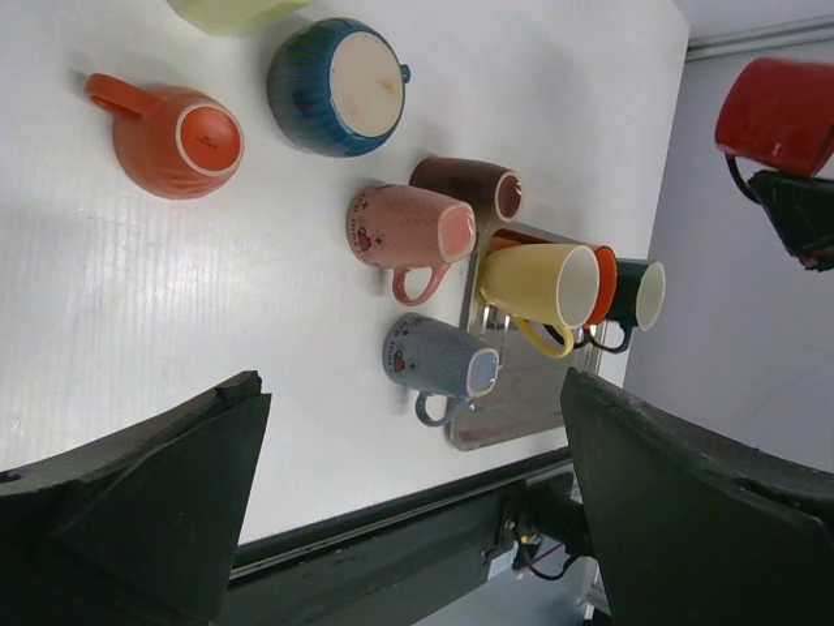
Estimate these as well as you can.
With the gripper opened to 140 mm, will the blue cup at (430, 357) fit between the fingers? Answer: yes
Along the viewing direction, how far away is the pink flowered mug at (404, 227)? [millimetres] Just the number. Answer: 373
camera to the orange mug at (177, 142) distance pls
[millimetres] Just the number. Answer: 257
